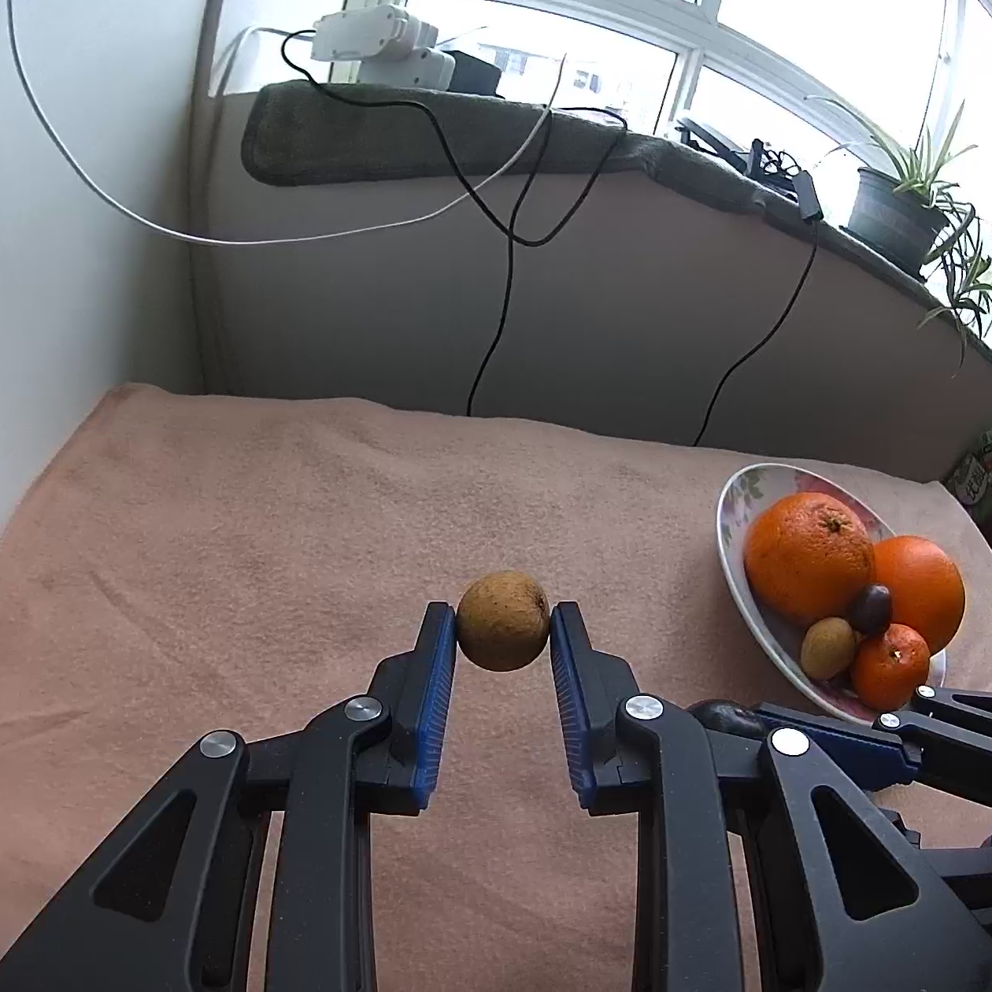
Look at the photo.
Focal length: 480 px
A card covers exactly one half of the image, right or left. Which half must it be if the part of the plate at (759, 485) is showing?
Left.

If this image were projected onto a see-through screen, is the plate at (759, 485) on the left or right for viewers on the projector's side?
Right.

